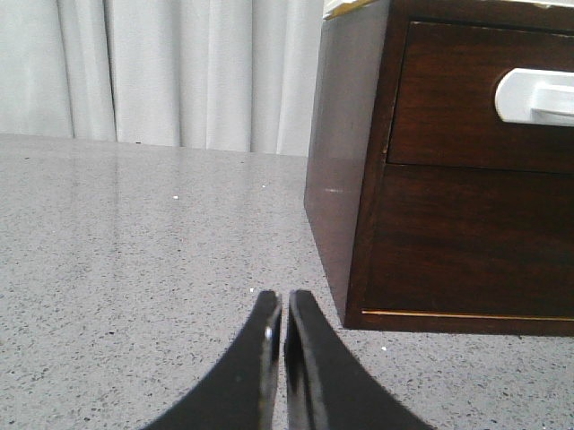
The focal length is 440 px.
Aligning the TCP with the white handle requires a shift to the right.
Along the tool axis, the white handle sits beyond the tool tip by 0.155 m.
